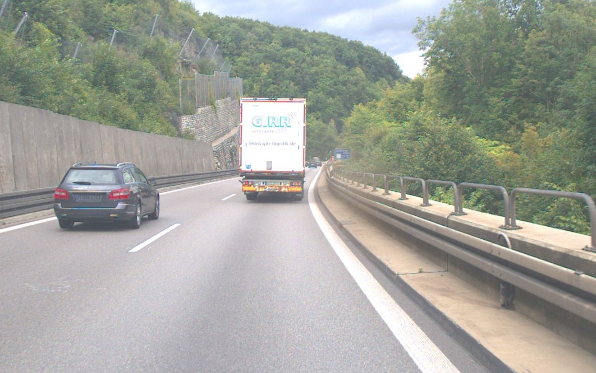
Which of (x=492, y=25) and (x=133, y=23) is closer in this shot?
(x=492, y=25)

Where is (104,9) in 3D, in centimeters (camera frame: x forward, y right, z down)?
(6302, -1700, -1479)

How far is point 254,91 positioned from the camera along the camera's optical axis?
89.1 feet

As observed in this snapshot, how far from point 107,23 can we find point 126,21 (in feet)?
7.77

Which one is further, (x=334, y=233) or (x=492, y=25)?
(x=492, y=25)

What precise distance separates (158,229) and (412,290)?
9382 millimetres

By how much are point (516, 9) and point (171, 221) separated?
48190 mm

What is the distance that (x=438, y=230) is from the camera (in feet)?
32.3

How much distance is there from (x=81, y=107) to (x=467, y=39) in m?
33.4

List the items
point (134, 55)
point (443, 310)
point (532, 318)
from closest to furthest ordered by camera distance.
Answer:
point (532, 318) → point (443, 310) → point (134, 55)

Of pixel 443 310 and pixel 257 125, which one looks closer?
pixel 443 310

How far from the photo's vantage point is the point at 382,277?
33.6 ft

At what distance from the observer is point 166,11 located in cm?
7514

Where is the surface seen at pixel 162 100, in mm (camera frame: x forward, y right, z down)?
(61057, -11471, -6959)

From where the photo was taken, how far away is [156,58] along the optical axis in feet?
216

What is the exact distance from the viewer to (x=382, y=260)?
36.1ft

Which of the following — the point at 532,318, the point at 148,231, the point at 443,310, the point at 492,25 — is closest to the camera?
the point at 532,318

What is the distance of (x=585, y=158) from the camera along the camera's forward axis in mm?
20094

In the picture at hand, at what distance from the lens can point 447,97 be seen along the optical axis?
2795 inches

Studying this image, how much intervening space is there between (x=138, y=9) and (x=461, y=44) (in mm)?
30816

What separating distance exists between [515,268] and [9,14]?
152 feet

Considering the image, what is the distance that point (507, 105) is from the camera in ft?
180

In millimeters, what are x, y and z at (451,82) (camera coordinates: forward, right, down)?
(71418, 14956, -9630)
